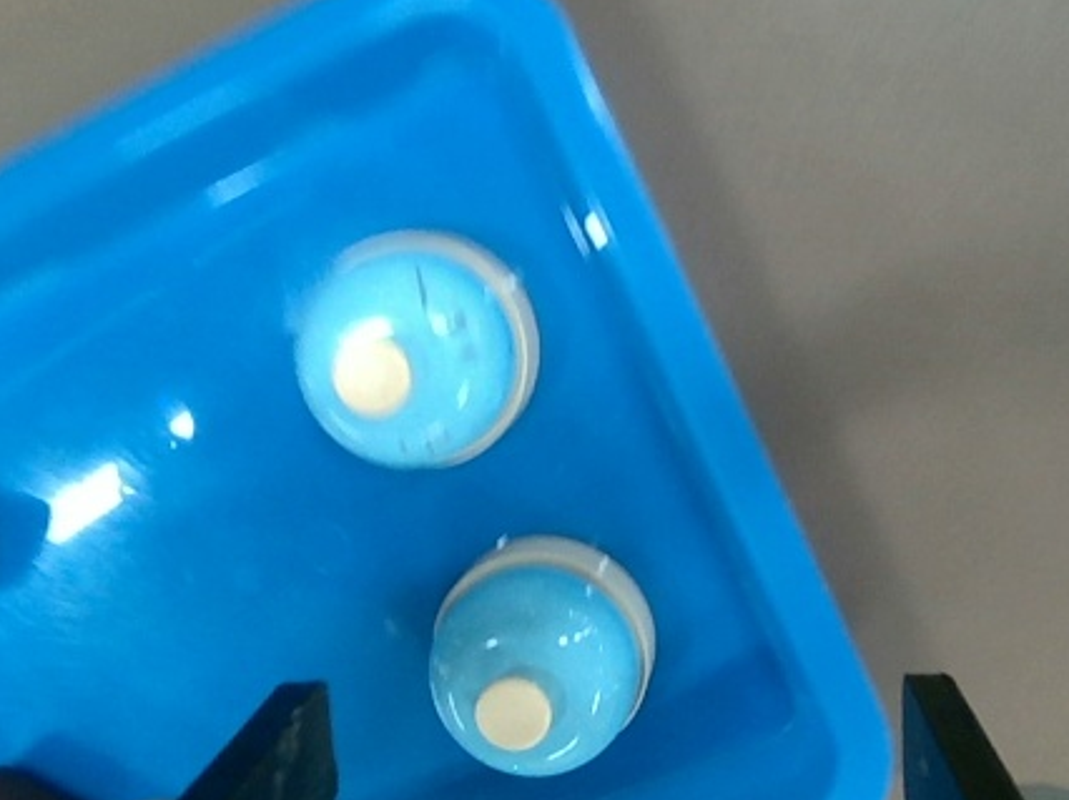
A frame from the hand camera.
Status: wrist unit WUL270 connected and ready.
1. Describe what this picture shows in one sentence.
Two shiny light-blue domes with cream round tops and pale rims sit in a glossy blue tray on a grey-brown surface, with dark gripper fingers at the bottom edge.
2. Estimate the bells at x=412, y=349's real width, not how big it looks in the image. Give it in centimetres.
6.2 centimeters
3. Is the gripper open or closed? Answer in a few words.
It is open.
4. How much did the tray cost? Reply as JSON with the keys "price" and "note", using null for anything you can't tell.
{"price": null, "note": "The photo doesn't show what the tray cost, so I can't tell."}
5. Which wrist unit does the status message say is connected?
The connected wrist unit is WUL270.
